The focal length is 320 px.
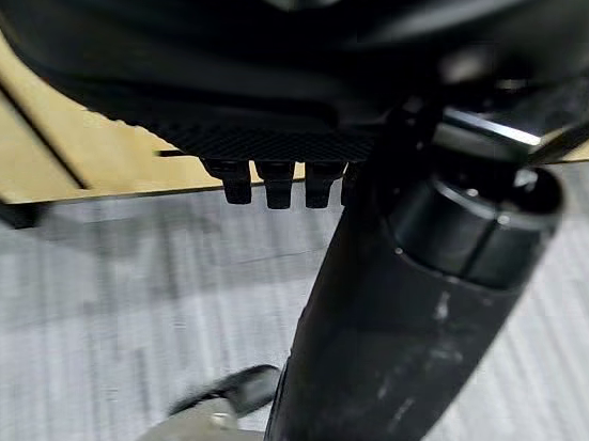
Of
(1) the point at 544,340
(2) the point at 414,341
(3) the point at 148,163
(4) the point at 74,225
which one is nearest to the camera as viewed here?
(2) the point at 414,341

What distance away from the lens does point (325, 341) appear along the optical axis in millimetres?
66

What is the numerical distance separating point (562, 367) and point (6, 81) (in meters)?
1.104

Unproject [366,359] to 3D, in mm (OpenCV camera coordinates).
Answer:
(14, 27, 61)

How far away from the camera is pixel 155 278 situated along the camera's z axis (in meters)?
0.623

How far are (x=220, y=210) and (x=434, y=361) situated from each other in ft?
2.191

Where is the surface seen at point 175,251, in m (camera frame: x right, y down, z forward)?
(-0.235, 0.063, 0.649)

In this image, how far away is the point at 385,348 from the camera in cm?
5.8

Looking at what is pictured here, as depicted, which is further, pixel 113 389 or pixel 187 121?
pixel 113 389

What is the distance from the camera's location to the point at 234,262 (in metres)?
0.660

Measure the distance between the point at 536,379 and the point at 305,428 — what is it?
2.883 feet

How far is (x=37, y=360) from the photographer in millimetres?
541

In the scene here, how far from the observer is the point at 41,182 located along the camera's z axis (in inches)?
19.86

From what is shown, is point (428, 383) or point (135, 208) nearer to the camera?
point (428, 383)

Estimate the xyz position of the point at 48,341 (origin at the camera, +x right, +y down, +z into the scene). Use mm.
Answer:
(-419, 207, 554)

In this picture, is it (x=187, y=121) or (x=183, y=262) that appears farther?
(x=183, y=262)

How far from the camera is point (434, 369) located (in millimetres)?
58

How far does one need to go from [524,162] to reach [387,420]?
0.056 metres

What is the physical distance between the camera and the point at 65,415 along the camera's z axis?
0.519 metres

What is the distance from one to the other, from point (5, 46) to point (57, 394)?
511 mm

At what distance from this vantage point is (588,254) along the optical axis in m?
0.852

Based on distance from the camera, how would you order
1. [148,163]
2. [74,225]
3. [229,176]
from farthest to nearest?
[74,225] → [148,163] → [229,176]

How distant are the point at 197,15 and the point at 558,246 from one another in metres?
1.080
